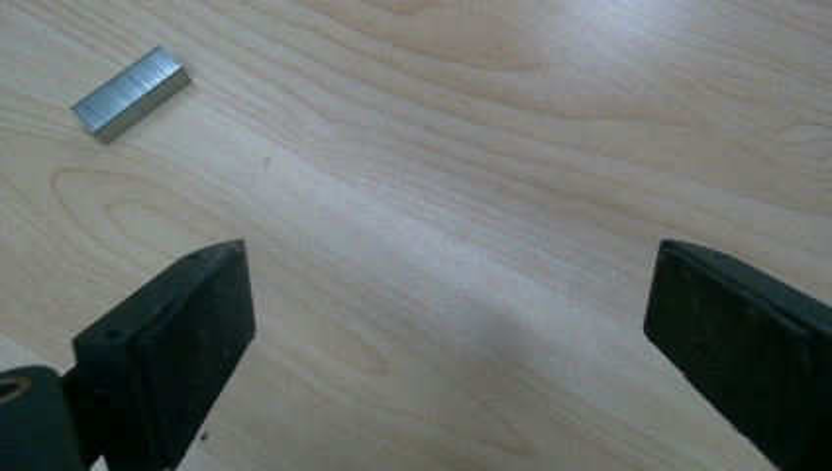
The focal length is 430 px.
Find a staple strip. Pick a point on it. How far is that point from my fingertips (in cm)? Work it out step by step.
Where the fingertips would meet: at (449, 260), depth ~ 11.2 cm
Staple strip: at (128, 93), depth ~ 14.1 cm
Forward = object depth - fingertip depth = 14.1 - 11.2 = 2.9 cm
Right of the fingertips ~ -10.4 cm
Down from the fingertips ~ -5.4 cm
Straight-line distance = sqrt(forward**2 + right**2 + down**2) = sqrt(2.9**2 + (-10.4)**2 + (-5.4)**2) = 12.1 cm
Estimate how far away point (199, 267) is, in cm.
7.6
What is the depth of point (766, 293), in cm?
6.7
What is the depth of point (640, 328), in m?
0.140
